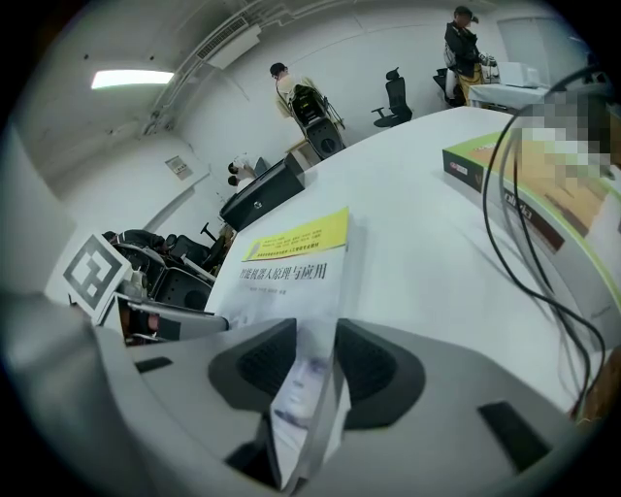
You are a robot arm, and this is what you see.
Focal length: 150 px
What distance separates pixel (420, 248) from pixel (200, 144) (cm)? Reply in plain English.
Just about 420.0 cm.
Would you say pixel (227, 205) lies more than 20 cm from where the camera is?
Yes.
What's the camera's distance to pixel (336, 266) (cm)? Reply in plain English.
Approximately 13.3 cm.
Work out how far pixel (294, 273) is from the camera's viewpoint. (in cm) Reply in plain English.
15.4 cm from the camera.
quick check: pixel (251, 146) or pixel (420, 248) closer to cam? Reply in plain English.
It looks like pixel (420, 248) is nearer.
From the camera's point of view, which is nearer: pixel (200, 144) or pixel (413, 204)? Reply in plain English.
That's pixel (413, 204).
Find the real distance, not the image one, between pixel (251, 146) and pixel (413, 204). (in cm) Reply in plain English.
About 352.8 cm, straight-line.
